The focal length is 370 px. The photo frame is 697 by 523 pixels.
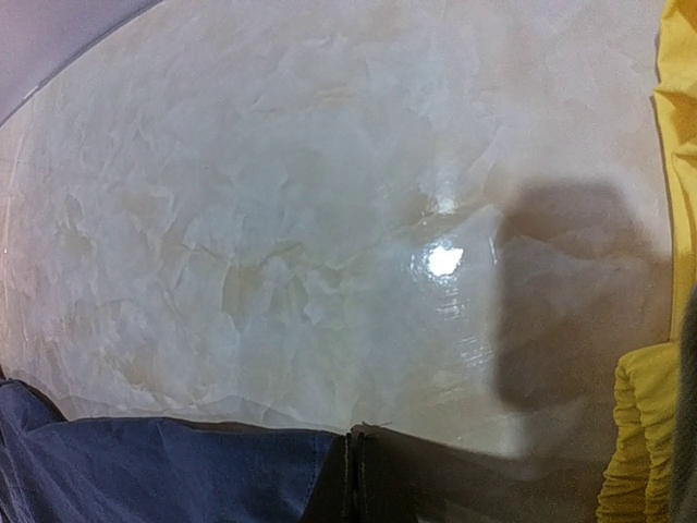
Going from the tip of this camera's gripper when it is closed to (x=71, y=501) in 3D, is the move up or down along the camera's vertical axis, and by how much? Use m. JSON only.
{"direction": "down", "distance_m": 0.116}

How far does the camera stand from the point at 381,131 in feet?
0.317

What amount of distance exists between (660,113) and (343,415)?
11.8cm

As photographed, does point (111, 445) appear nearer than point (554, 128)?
No

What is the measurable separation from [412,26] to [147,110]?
11.8 cm

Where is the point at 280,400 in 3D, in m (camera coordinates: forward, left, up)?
(0.108, 0.022, -0.043)

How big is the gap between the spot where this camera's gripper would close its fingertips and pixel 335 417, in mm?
12

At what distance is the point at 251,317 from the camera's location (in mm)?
112

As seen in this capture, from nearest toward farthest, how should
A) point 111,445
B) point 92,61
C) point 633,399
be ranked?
1. point 633,399
2. point 111,445
3. point 92,61

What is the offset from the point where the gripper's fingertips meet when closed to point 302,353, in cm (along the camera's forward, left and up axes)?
(1.2, 1.5, 2.6)

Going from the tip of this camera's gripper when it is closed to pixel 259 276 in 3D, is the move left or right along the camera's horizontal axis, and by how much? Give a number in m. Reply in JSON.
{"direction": "left", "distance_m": 0.029}

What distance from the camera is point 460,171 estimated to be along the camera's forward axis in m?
0.088

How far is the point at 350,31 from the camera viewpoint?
10.1 cm

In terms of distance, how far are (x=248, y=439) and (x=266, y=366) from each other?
0.091ft

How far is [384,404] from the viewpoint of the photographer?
9.5 centimetres

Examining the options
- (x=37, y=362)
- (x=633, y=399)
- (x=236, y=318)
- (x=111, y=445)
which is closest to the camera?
(x=633, y=399)

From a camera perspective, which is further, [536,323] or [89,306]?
[89,306]

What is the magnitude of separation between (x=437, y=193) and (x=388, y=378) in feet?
0.163

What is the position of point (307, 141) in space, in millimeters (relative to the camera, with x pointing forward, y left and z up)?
(106, 13, 35)

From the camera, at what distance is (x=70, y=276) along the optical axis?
0.165 metres

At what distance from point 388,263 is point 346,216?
17 mm

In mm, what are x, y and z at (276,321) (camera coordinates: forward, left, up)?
(109, 22, -18)

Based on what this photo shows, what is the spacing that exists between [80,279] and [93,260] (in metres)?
0.019

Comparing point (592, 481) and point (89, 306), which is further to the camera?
point (89, 306)

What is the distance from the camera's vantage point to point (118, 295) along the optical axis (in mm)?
143

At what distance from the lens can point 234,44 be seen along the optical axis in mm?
120

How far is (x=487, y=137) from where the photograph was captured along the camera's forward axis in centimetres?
8.6
